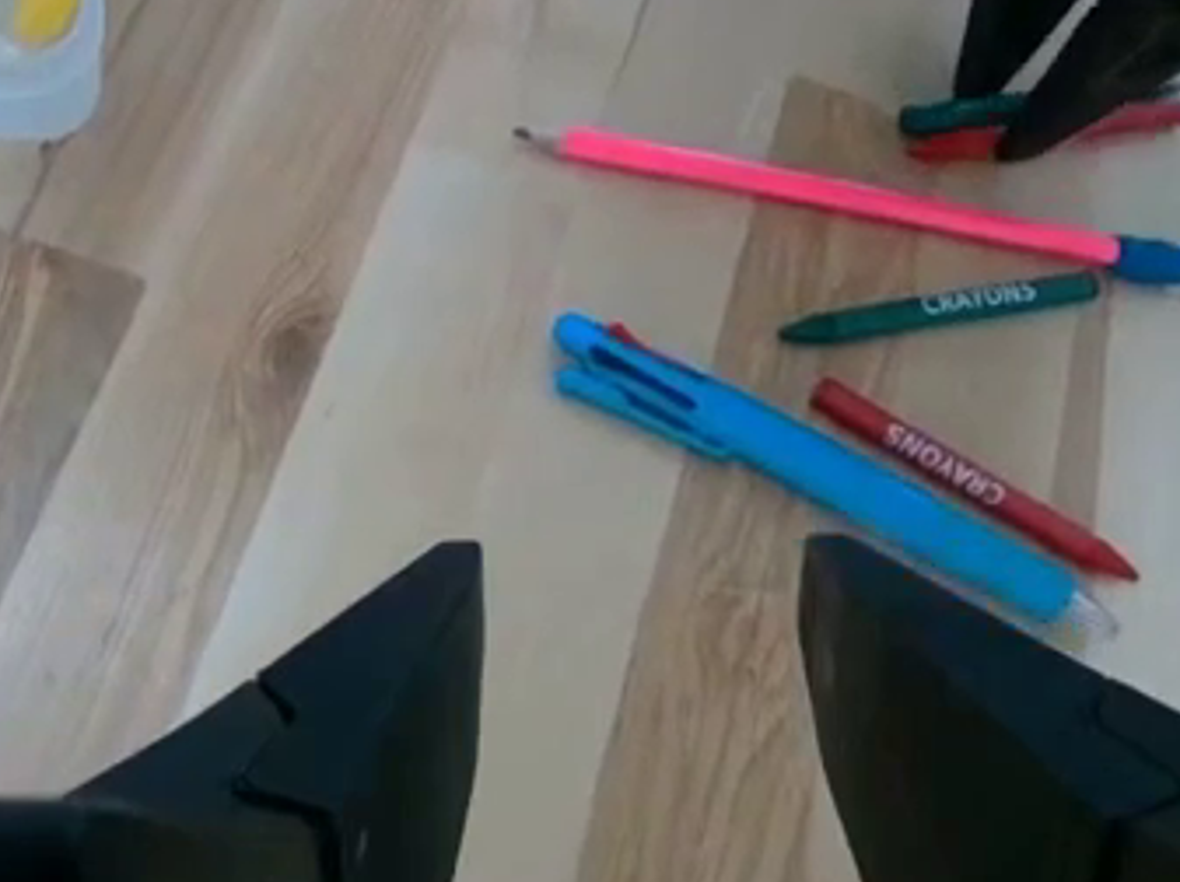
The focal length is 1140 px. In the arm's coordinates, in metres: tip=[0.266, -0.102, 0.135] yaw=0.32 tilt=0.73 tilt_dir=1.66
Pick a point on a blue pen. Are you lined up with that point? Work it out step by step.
Blue pen: pixel (653, 390)
Going straight down, the gripper lands at: (466, 719)
Offset right in the picture ≈ 0.040 m
Offset up in the picture ≈ 0.073 m
Picture right, in the arm's axes = (cos(yaw), sin(yaw)) = (cos(0.32), sin(0.32)) = (0.949, 0.315)
Picture up, in the arm's axes = (-sin(yaw), cos(yaw)) = (-0.315, 0.949)
Move = offset right × picture right + offset up × picture up = 0.040 × (0.949, 0.315) + 0.073 × (-0.315, 0.949) = (0.015, 0.082) m
Goal = tip + move = (0.266, -0.102) + (0.015, 0.082) = (0.281, -0.020) m
Length of the move = √(0.015² + 0.082²) = 0.083 m
Lined up (within 0.02 m)? 0.083 ≥ 0.02, so no
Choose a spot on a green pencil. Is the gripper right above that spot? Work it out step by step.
Green pencil: pixel (926, 313)
Going straight down, the gripper lands at: (466, 719)
Offset right in the picture ≈ 0.110 m
Offset up in the picture ≈ 0.097 m
Picture right, in the arm's axes = (cos(yaw), sin(yaw)) = (cos(0.32), sin(0.32)) = (0.949, 0.315)
Picture up, in the arm's axes = (-sin(yaw), cos(yaw)) = (-0.315, 0.949)
Move = offset right × picture right + offset up × picture up = 0.110 × (0.949, 0.315) + 0.097 × (-0.315, 0.949) = (0.074, 0.127) m
Goal = tip + move = (0.266, -0.102) + (0.074, 0.127) = (0.340, 0.025) m
Length of the move = √(0.074² + 0.127²) = 0.147 m
Lined up (within 0.02 m)? 0.147 ≥ 0.02, so no
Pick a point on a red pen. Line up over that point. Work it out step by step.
Red pen: pixel (978, 141)
Going straight down, the gripper lands at: (466, 719)
Offset right in the picture ≈ 0.132 m
Offset up in the picture ≈ 0.149 m
Picture right, in the arm's axes = (cos(yaw), sin(yaw)) = (cos(0.32), sin(0.32)) = (0.949, 0.315)
Picture up, in the arm's axes = (-sin(yaw), cos(yaw)) = (-0.315, 0.949)
Move = offset right × picture right + offset up × picture up = 0.132 × (0.949, 0.315) + 0.149 × (-0.315, 0.949) = (0.078, 0.183) m
Goal = tip + move = (0.266, -0.102) + (0.078, 0.183) = (0.344, 0.081) m
Length of the move = √(0.078² + 0.183²) = 0.199 m
Lined up before moving (within 0.02 m)? 0.199 ≥ 0.02, so no
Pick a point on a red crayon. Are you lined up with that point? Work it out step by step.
Red crayon: pixel (838, 400)
Going straight down, the gripper lands at: (466, 719)
Offset right in the picture ≈ 0.087 m
Offset up in the picture ≈ 0.074 m
Picture right, in the arm's axes = (cos(yaw), sin(yaw)) = (cos(0.32), sin(0.32)) = (0.949, 0.315)
Picture up, in the arm's axes = (-sin(yaw), cos(yaw)) = (-0.315, 0.949)
Move = offset right × picture right + offset up × picture up = 0.087 × (0.949, 0.315) + 0.074 × (-0.315, 0.949) = (0.059, 0.098) m
Goal = tip + move = (0.266, -0.102) + (0.059, 0.098) = (0.325, -0.004) m
Length of the move = √(0.059² + 0.098²) = 0.114 m
Lined up (within 0.02 m)? 0.114 ≥ 0.02, so no
